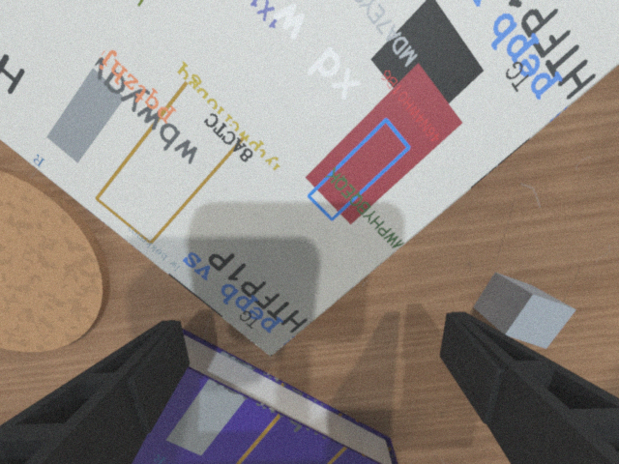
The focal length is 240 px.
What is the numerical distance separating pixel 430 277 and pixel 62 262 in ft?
0.52

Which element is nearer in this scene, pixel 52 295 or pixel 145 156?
pixel 145 156

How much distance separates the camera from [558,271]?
10.6 cm

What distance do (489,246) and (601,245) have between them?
0.154ft

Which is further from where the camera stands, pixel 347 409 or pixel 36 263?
pixel 347 409

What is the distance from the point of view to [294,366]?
12.0 cm

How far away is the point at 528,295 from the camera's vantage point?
0.09m

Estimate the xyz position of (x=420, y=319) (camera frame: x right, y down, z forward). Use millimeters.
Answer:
(52, 41, 112)

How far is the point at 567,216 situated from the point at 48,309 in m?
0.23

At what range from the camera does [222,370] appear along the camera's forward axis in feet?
0.36

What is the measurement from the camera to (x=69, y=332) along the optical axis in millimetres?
110

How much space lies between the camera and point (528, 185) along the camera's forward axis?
0.10 meters

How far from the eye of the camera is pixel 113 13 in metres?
0.05

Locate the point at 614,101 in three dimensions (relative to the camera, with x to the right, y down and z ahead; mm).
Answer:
(111, -48, 87)

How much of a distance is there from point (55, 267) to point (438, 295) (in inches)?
6.56

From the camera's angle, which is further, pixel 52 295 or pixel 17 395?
pixel 17 395

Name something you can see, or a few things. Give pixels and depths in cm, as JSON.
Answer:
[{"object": "block", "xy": [522, 310], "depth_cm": 9.0}, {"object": "coaster", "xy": [46, 268], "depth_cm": 10.2}]

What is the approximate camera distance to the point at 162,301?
0.11m
